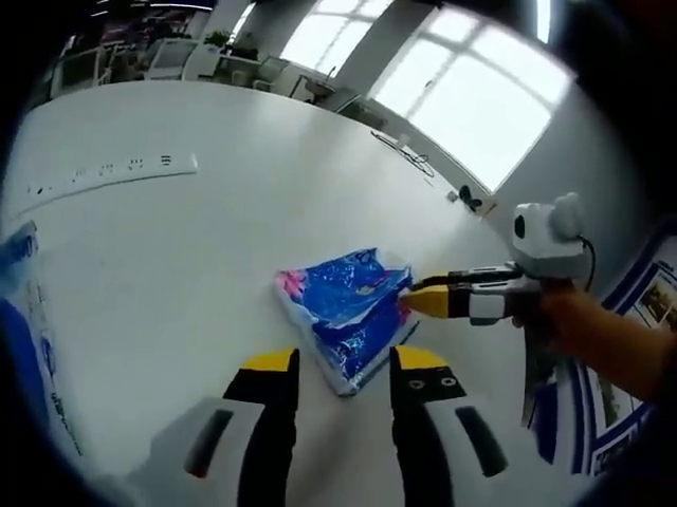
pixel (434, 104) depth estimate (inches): 69.2
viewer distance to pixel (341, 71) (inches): 85.2
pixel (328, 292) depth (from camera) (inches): 7.7
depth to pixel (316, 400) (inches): 5.0
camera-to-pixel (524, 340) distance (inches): 15.5
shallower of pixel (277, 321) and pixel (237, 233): pixel (277, 321)
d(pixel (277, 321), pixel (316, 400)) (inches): 2.6
